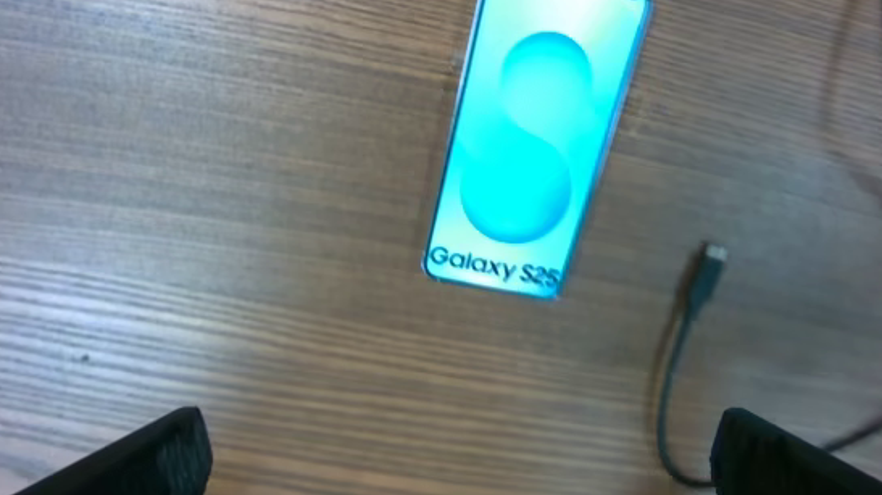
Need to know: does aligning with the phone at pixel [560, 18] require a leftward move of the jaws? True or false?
false
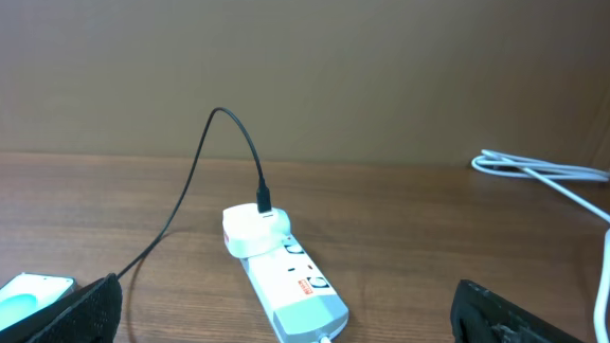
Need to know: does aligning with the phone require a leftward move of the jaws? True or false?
true
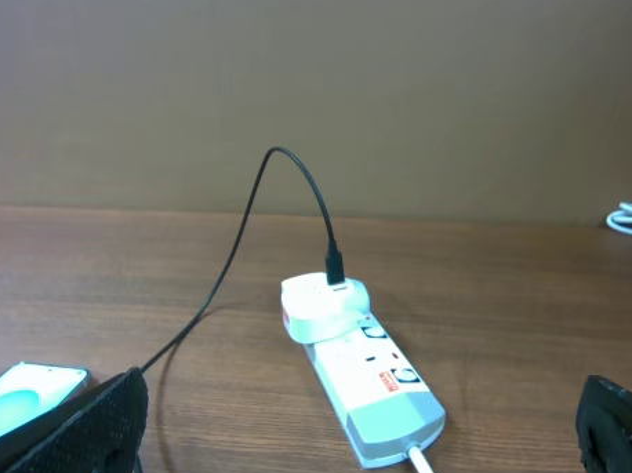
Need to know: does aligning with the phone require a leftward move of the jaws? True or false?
true
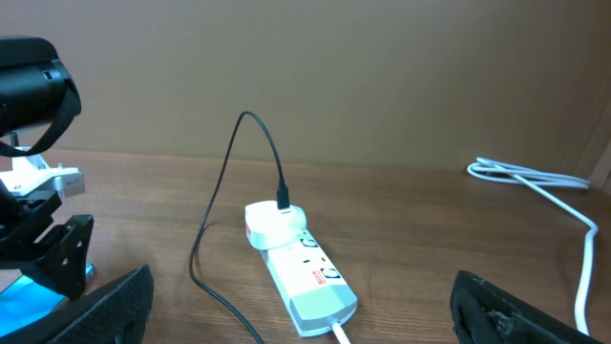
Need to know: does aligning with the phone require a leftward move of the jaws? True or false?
true
